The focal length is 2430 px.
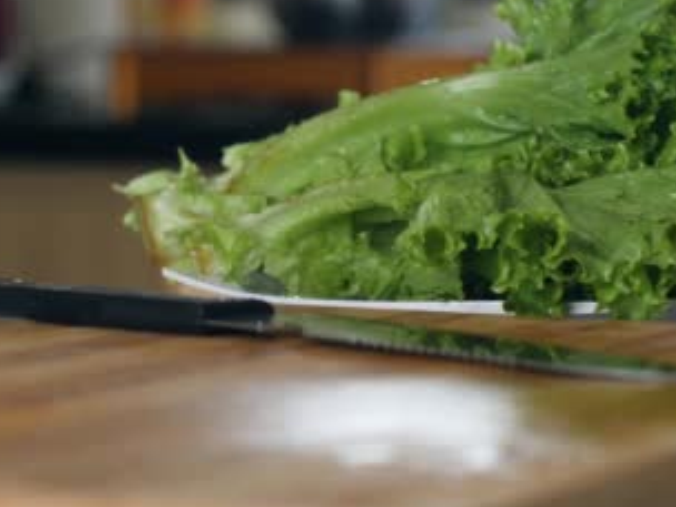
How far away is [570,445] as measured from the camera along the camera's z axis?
796mm

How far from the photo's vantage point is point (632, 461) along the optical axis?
30.8 inches

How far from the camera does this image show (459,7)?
12.7 feet

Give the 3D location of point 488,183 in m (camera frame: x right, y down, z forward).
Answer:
(0.07, -0.03, 1.19)

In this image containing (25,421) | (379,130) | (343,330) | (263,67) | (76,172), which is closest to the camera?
(25,421)

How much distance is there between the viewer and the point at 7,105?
337cm

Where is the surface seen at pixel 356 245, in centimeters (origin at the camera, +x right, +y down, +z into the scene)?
(1, 0, 122)

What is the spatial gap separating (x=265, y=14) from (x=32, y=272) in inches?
37.0

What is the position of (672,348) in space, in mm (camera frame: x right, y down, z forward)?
(148, 42, 1086)

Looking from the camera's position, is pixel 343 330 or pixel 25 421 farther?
pixel 343 330

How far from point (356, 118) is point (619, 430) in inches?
18.6

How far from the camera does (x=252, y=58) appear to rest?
3483mm

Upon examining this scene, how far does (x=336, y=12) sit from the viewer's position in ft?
11.5

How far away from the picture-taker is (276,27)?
3.62 m

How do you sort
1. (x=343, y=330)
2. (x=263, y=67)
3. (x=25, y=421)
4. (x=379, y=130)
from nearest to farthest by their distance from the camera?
(x=25, y=421) < (x=343, y=330) < (x=379, y=130) < (x=263, y=67)

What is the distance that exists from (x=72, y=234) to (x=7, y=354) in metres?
1.89

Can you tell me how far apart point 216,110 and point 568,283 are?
6.80ft

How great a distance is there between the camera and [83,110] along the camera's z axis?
3206mm

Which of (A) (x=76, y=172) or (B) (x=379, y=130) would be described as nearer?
(B) (x=379, y=130)

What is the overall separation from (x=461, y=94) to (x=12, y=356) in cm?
35

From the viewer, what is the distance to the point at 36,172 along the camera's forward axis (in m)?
2.93

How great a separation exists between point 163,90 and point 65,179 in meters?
0.56

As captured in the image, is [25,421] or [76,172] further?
[76,172]
